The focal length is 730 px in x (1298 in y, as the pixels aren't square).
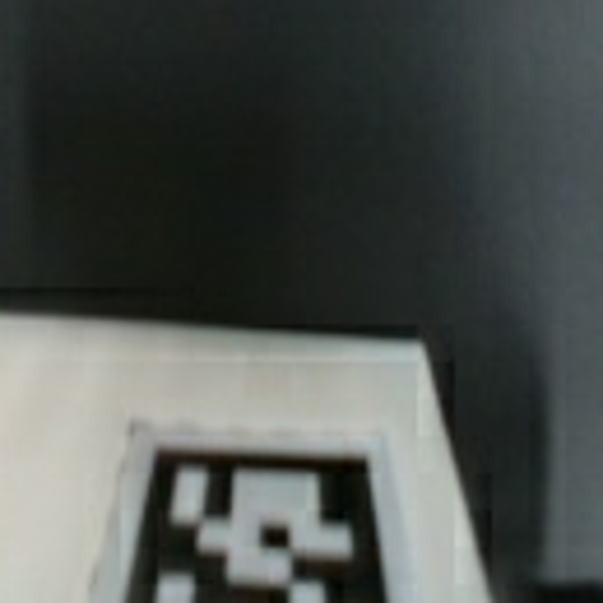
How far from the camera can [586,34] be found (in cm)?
7.9

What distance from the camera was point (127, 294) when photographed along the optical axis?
0.275ft

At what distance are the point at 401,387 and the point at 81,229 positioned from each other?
1.44 inches

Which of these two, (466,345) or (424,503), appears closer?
(424,503)

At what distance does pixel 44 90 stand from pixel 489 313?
0.170 ft

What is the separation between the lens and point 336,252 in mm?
83

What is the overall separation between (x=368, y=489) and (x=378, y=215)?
23 millimetres

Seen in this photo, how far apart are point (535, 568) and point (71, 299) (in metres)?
0.059

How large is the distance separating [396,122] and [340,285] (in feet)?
0.040

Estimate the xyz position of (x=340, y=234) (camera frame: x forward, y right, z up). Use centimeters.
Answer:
(8.3, 0.4, 0.4)

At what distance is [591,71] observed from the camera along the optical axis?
3.16 inches

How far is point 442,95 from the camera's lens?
0.263ft

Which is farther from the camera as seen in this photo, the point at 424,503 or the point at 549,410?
the point at 549,410

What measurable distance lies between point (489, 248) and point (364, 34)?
20 millimetres

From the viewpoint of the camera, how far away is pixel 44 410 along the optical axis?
0.069 meters

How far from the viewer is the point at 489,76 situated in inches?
3.15

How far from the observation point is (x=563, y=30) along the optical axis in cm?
7.9

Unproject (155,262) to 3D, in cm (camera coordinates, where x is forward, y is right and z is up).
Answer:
(8.3, -1.6, 0.3)

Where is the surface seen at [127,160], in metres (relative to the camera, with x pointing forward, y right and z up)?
(0.081, -0.019, 0.009)

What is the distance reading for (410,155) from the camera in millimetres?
81
